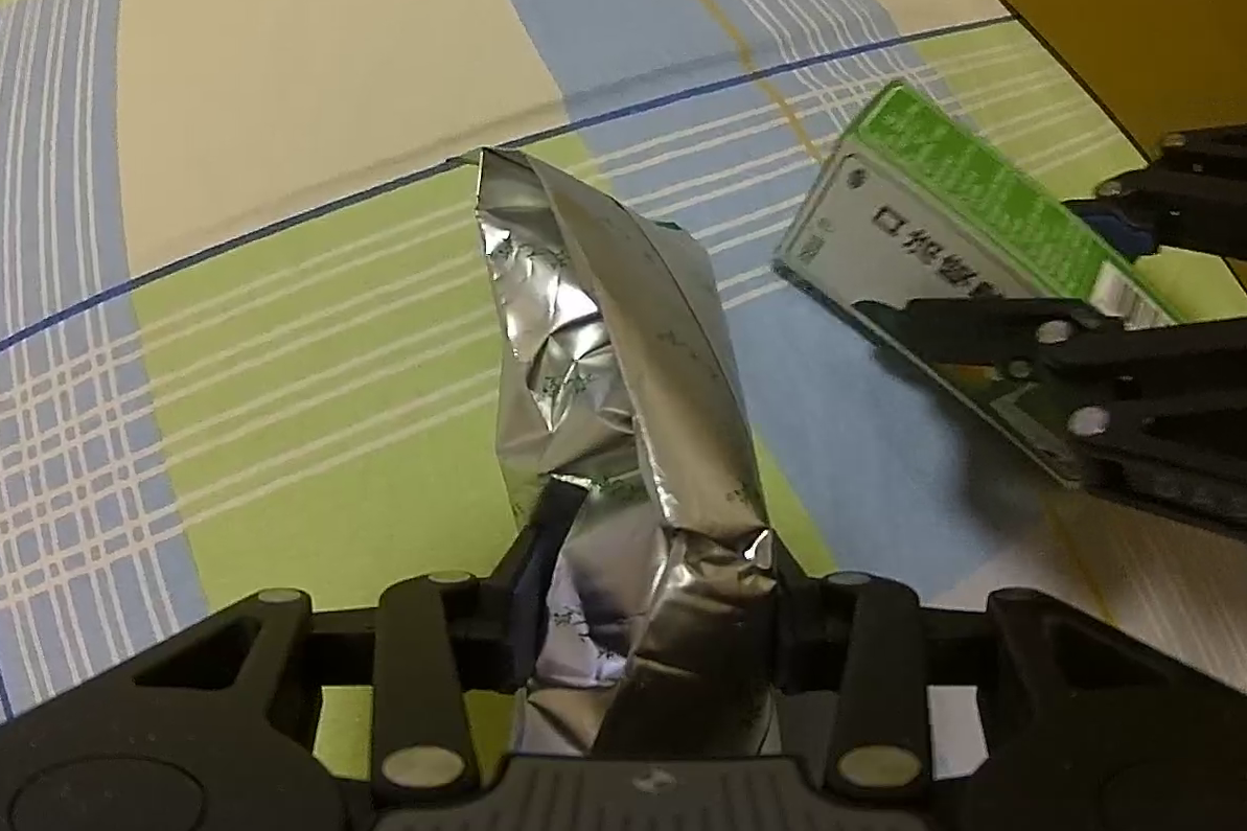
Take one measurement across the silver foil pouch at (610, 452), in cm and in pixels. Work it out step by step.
Actual span ≈ 4.2 cm
Endpoints: (499, 460), (751, 442)
Span in pixels = sqrt((751 - 499)^2 + (460 - 442)^2) = 253 px
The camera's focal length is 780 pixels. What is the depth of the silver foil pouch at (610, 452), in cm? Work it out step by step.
Distance from the camera = focal length * actual span / span in pixels = 780 * 4.2 / 253 = 12.9 cm
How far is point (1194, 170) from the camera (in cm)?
16.7
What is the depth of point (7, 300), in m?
0.176
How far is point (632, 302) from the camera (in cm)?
12.8
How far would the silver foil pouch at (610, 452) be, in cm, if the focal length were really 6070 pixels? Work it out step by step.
Distance from the camera = focal length * actual span / span in pixels = 6070 * 4.2 / 253 = 100.8 cm
